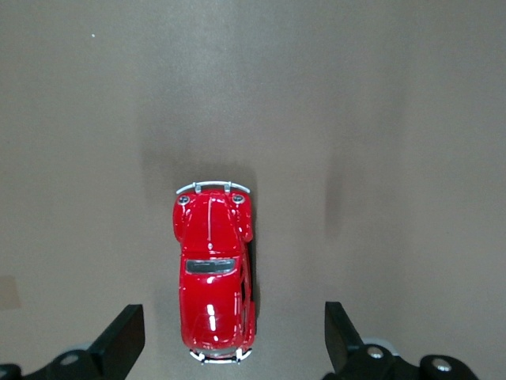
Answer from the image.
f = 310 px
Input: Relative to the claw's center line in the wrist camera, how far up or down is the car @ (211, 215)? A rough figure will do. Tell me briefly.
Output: 5 cm up in the wrist view.
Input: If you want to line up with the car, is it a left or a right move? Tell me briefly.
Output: I'm going with left.
